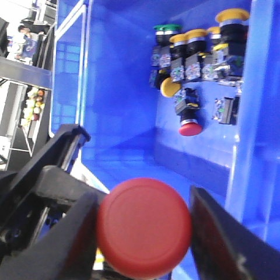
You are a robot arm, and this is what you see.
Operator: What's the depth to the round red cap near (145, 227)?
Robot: 10.0 cm.
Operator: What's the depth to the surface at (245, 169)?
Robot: 17.3 cm.
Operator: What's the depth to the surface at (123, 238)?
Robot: 9.7 cm.
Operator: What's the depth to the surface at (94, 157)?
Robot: 55.5 cm.
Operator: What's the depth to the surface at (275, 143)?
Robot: 17.5 cm.
